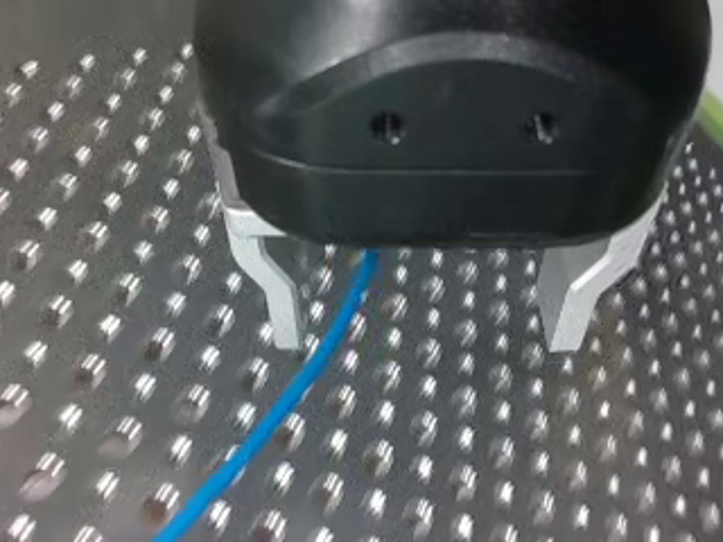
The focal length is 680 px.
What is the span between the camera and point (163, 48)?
270mm

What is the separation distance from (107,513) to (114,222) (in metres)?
0.09

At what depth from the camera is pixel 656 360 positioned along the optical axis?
277 mm

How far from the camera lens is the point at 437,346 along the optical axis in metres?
0.24

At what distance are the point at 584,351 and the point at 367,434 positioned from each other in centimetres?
10.4

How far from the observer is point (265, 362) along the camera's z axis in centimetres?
20.6

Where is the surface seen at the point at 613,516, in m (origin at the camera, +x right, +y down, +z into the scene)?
(0.083, 0.081, 0.223)

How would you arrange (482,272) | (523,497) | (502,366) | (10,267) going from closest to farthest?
1. (10,267)
2. (523,497)
3. (502,366)
4. (482,272)

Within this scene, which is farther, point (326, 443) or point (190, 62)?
point (190, 62)

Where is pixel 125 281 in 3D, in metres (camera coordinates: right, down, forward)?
(-0.069, 0.003, 0.204)

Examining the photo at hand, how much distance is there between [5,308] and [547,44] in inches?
6.48

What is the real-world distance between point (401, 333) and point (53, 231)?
11.2 centimetres

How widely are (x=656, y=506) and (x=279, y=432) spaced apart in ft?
0.44

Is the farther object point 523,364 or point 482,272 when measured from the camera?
point 482,272

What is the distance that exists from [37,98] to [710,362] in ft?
0.92

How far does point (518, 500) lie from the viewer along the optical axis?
0.695 ft

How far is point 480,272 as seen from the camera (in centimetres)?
26.6

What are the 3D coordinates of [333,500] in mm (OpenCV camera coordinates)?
(-8, 64, 189)

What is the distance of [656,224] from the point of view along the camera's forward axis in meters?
0.34

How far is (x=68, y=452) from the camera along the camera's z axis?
6.70 inches

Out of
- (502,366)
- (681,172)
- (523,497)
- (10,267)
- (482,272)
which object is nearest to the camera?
(10,267)

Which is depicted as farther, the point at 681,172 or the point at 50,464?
the point at 681,172

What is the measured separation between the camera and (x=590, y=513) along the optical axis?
220 millimetres
